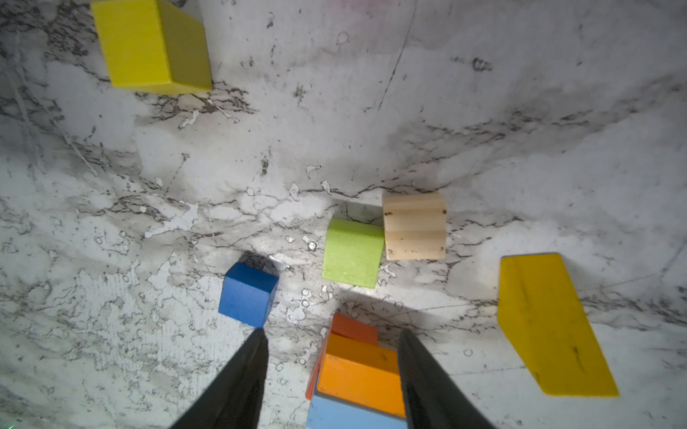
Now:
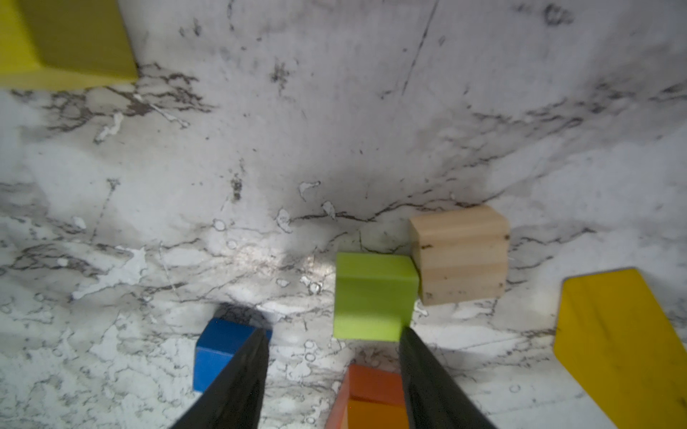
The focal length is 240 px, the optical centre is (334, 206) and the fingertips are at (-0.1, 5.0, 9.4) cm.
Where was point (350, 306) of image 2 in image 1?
[334, 257]
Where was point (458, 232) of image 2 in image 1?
[410, 205]
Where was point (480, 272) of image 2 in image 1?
[426, 237]
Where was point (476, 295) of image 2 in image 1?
[424, 255]
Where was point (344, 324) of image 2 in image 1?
[329, 269]
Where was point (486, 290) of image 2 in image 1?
[431, 251]
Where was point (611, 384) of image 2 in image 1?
[523, 333]
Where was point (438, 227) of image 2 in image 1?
[397, 201]
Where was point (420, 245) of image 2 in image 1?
[384, 212]
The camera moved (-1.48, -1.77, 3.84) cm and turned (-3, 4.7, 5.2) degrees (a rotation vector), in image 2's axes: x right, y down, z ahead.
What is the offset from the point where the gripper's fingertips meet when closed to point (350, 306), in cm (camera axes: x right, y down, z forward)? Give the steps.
Same point in image 1: (334, 257)
Lens distortion: small
Corrected for the turn = (334, 257) rotated by (3, -4.7, -5.2) degrees = (318, 245)
Shift in y = 245 − 306 = -61 px
Pixels from centre = 245 − 206 = 39 px
Depth = (focal length × move down − pixels from centre × move ahead) / shift = (240 × (-1.77) − 39 × 3.84) / (-61) = (-424.8 − 149.76) / (-61) = -574.56 / (-61) = 9.4 cm
Right of the camera ≈ 0.6 cm
Down from the camera ≈ 3.7 cm
Offset = (right, down, depth) − fingertips = (0.6, 3.7, 9.4) − (-0.1, 5.0, 9.4) = (0.7, -1.3, 0.0) cm
Is that point where the fingertips would close? maybe
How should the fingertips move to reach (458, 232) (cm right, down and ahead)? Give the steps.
Same point in image 1: (410, 205)
Lens distortion: small
Corrected for the turn = (410, 205) rotated by (3, -4.7, -5.2) degrees = (388, 187)
Shift in x = 388 − 458 = -70 px
Pixels from centre = 388 − 334 = 54 px
Depth = (focal length × move right − pixels from centre × move ahead) / shift = (240 × (-1.48) − 54 × 3.84) / (-70) = (-355.2 − 207.36) / (-70) = -562.56 / (-70) = 8.0 cm
Right of the camera = (x − centre x) × depth / focal length = (458 − 334) × 8.0 / 240 = 4.1 cm
Down from the camera = (y − centre y) × depth / focal length = (232 − 206) × 8.0 / 240 = 0.9 cm
Offset = (right, down, depth) − fingertips = (4.1, 0.9, 8.0) − (-0.1, 5.0, 9.4) = (4.2, -4.1, -1.4) cm
Is that point where the fingertips would close? no
